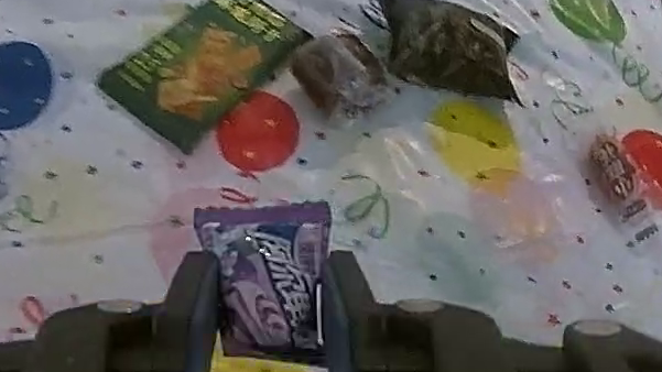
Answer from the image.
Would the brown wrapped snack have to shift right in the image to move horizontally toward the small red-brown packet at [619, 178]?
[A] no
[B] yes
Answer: B
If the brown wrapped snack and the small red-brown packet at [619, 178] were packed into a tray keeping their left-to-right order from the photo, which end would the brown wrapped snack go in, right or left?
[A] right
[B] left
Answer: B
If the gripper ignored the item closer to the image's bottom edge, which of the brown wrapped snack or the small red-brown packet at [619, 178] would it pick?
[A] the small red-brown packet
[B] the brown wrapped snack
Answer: B
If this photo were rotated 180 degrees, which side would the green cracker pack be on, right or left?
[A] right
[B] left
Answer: A
